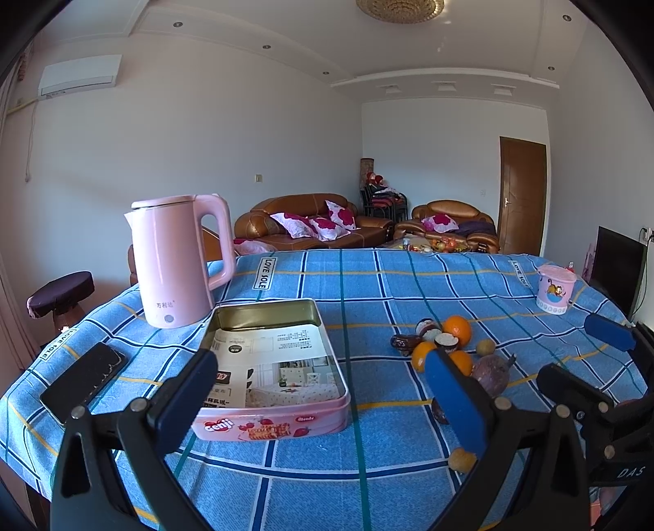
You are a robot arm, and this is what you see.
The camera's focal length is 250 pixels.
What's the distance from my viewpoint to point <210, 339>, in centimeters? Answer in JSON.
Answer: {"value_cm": 30.1}
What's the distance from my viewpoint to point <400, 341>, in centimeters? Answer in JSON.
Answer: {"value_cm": 29.7}
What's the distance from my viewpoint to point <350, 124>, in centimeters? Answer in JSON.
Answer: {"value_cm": 383.9}
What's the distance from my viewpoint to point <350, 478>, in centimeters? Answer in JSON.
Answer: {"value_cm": 15.2}
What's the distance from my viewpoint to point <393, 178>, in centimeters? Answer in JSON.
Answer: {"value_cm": 413.5}
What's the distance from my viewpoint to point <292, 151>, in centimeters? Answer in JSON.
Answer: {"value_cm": 298.0}
